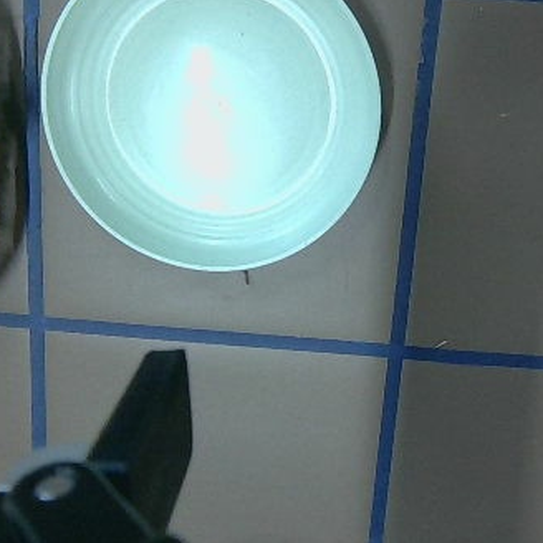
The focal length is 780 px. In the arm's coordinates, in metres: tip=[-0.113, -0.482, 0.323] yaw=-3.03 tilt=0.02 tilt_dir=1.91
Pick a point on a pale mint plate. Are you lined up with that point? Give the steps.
Pale mint plate: pixel (212, 88)
Going straight down, the gripper lands at: (392, 120)
Error right in the image ≈ -0.106 m
Error up in the image ≈ 0.022 m
Image right, in the arm's axes = (cos(yaw), sin(yaw)) = (cos(-3.03), sin(-3.03)) = (-0.994, -0.111)
Image up, in the arm's axes = (-sin(yaw), cos(yaw)) = (0.111, -0.994)
Move = error right * image right + error up * image up = -0.106 * (-0.994, -0.111) + 0.022 * (0.111, -0.994) = (0.108, -0.010) m
New position = tip + move = (-0.113, -0.482) + (0.108, -0.010) = (-0.005, -0.492) m
Distance to move = sqrt(0.108^2 + (-0.010)^2) = 0.108 m
Lined up (within 0.02 m)? 0.108 >= 0.02, so no
